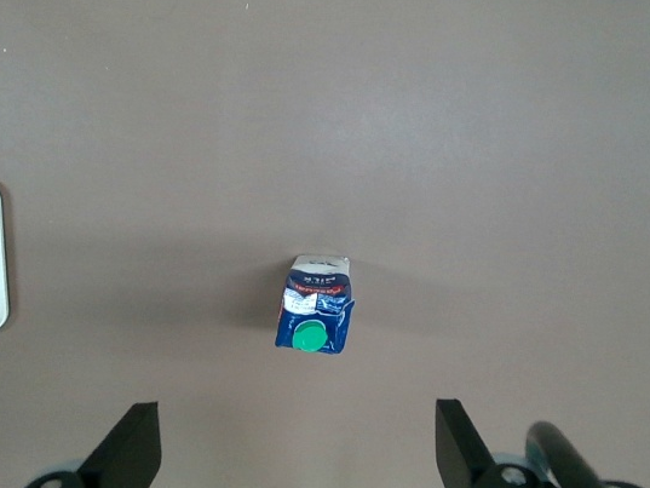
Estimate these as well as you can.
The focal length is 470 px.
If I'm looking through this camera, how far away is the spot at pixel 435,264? It's 665 mm away.
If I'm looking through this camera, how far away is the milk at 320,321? It's 468 mm away.
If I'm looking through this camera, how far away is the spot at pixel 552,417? It's 701 mm away.
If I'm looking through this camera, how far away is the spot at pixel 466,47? It's 623 mm away.
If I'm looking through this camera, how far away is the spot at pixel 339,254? It's 662 mm away.
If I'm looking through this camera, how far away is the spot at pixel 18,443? It's 698 mm away.
